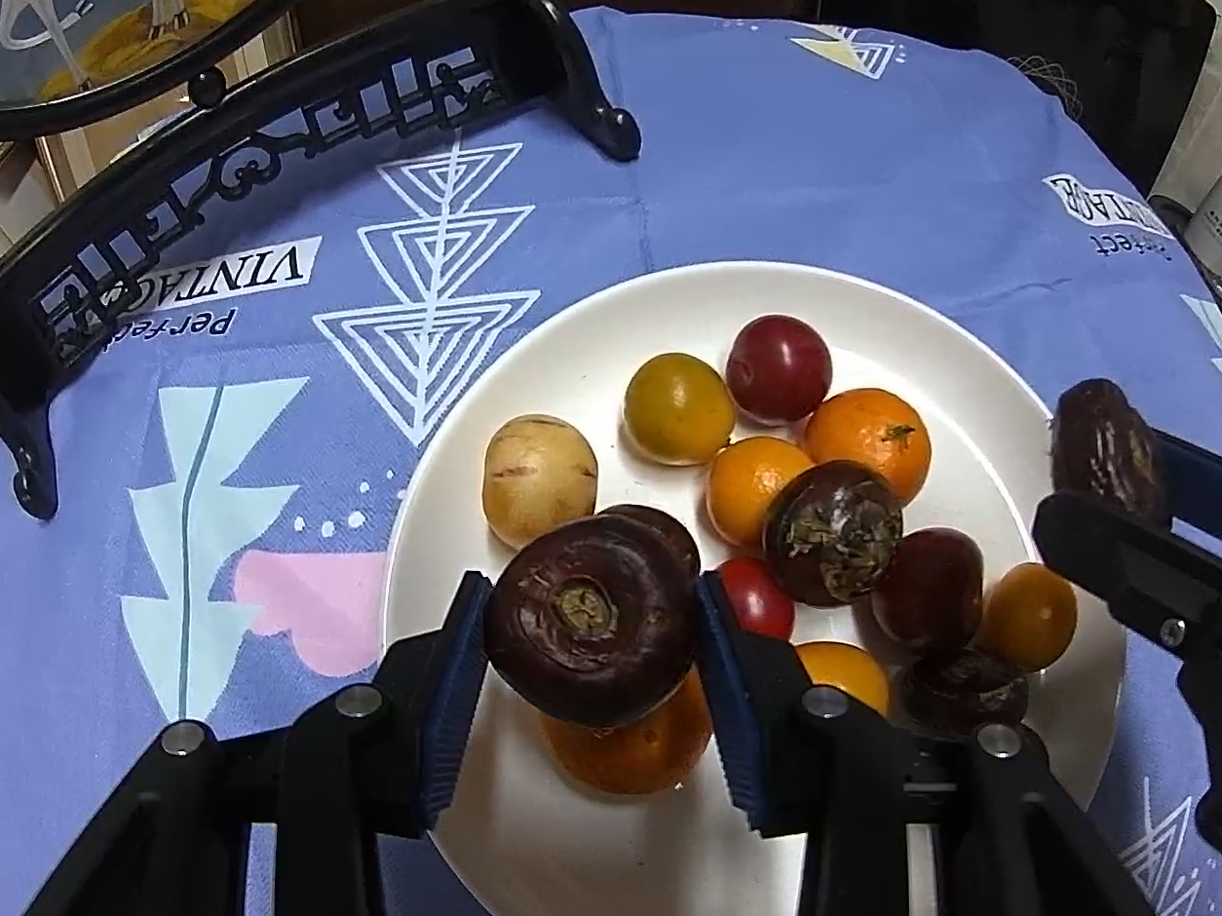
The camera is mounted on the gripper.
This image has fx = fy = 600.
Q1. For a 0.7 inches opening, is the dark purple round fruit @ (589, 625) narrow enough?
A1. no

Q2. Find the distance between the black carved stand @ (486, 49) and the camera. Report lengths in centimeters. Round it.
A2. around 28 centimeters

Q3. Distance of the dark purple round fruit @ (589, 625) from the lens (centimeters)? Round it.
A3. around 11 centimeters

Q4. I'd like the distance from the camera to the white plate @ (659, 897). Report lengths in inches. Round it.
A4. around 5 inches

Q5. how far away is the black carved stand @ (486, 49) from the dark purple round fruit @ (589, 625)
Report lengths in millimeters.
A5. around 311 millimeters

